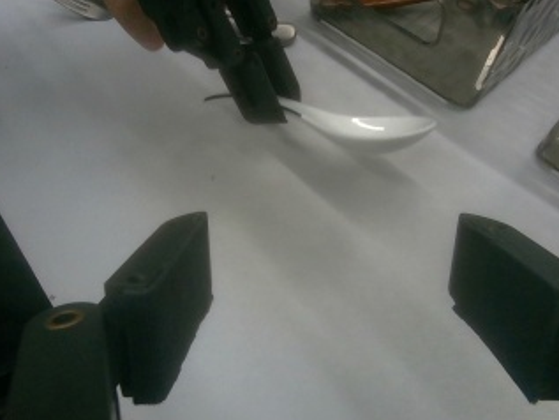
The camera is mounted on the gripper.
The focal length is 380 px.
Query: In this image, which is closer: the white spoon at 364,129 or the spot at 283,152? Tell me briefly.
Result: Should be the white spoon at 364,129.
Query: What's the camera depth reading for the spot at 335,382? [centimetres] Tell me briefly.
Result: Estimated at 17.8 cm.
Query: Which has more distance from the camera: the spot at 7,297 or the spot at 272,396? Answer in a sentence.
Result: That would be the spot at 7,297.
